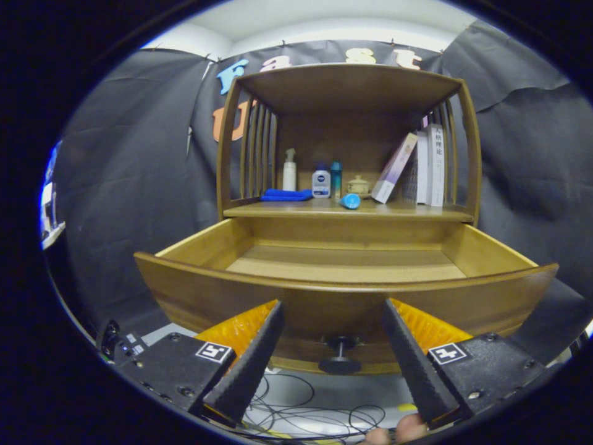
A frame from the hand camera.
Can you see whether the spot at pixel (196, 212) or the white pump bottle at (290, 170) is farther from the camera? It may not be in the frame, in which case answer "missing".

the spot at pixel (196, 212)

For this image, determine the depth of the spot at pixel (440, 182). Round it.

41 centimeters

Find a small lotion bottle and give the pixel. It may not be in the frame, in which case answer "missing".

(321, 183)

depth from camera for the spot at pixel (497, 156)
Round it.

53 centimeters

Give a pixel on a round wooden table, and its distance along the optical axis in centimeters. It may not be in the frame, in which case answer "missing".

missing

